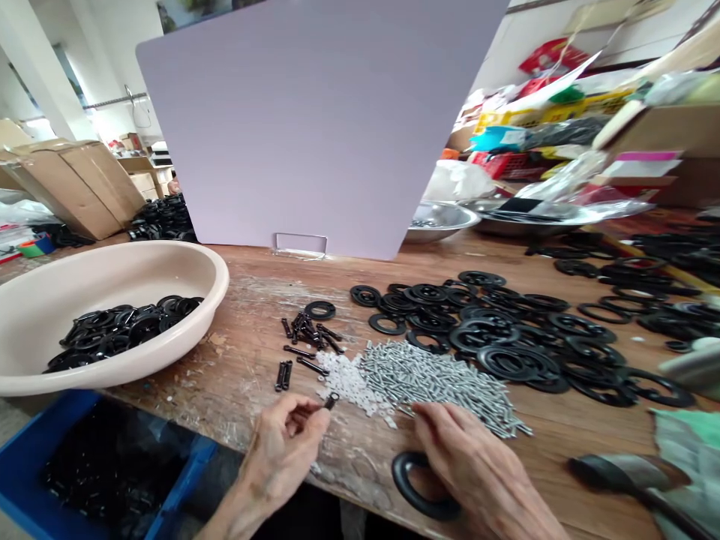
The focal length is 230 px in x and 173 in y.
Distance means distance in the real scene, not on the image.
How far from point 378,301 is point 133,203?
977mm

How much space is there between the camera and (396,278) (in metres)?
0.661

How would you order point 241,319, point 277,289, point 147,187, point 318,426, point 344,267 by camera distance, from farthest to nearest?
point 147,187, point 344,267, point 277,289, point 241,319, point 318,426

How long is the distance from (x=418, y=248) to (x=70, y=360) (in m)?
0.886

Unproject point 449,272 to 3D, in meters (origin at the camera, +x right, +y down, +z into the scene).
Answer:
(0.194, 0.007, 0.738)

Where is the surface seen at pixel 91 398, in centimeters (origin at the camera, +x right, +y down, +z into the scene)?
(-91.9, 65.1, 53.9)

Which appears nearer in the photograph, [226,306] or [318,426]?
[318,426]

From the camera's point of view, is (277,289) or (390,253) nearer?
(277,289)

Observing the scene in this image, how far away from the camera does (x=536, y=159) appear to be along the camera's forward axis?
1600 millimetres

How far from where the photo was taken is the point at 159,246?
36.7 cm

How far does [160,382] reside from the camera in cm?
27.0

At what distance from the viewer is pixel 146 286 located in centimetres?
41.1

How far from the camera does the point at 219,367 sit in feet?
1.062

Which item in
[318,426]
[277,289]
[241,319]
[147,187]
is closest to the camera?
[318,426]

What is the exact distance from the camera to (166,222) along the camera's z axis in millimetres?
696

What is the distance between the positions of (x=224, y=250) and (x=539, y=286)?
0.752 m

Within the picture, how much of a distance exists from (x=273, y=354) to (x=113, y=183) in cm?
93.5

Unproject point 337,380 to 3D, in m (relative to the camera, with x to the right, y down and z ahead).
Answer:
(-0.031, 0.211, 0.365)

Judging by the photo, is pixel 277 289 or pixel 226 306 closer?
pixel 226 306

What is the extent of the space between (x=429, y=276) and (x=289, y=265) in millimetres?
327

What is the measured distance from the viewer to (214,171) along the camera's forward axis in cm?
48.1

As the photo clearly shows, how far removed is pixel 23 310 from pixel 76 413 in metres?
0.796

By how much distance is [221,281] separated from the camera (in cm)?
31.7
